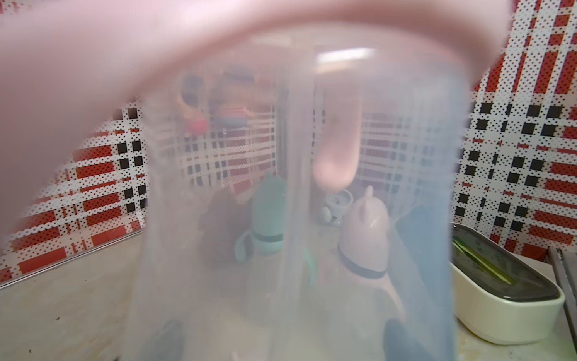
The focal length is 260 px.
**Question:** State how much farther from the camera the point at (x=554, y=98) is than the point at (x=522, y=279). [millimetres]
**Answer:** 142 mm

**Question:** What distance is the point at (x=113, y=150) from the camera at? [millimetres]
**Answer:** 547 mm

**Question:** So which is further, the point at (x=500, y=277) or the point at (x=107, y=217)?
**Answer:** the point at (x=107, y=217)

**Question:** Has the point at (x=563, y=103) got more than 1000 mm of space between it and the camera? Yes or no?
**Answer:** no

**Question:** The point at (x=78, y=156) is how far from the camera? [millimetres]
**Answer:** 498 mm

